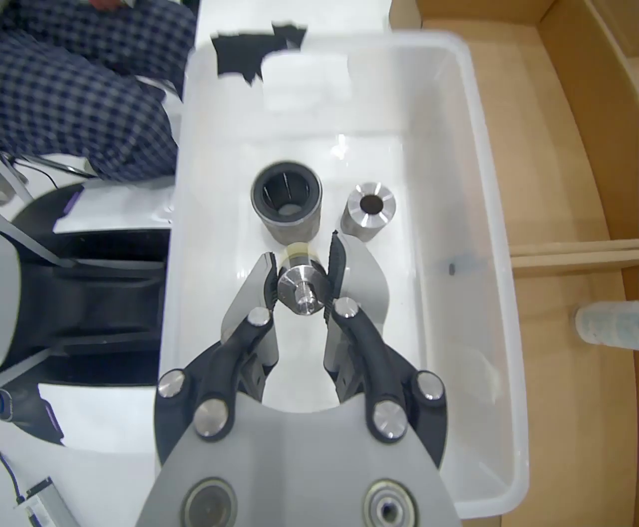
1. What is the depth separation between the bin seen at 486,149 and the black sleeve seen at 285,204, the farther of the two in mm? Reply in plain English.
Estimated 85 mm.
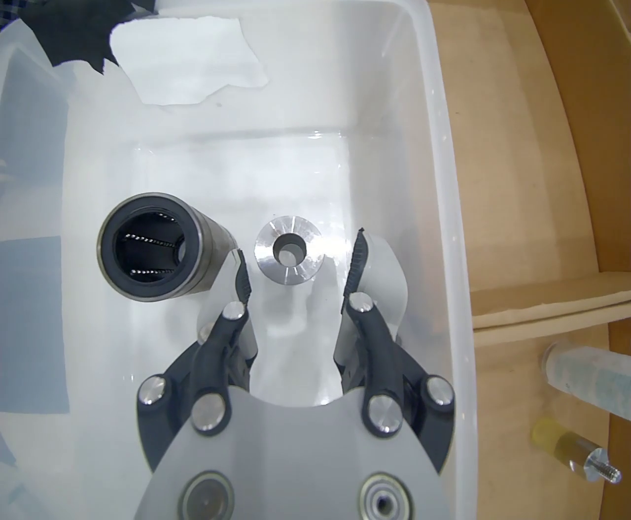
2. What is the depth separation between the black-and-steel linear bearing seen at 153,246 and the surface at 111,373, the farther of the two in mm? Reply in plain English.
Estimated 30 mm.
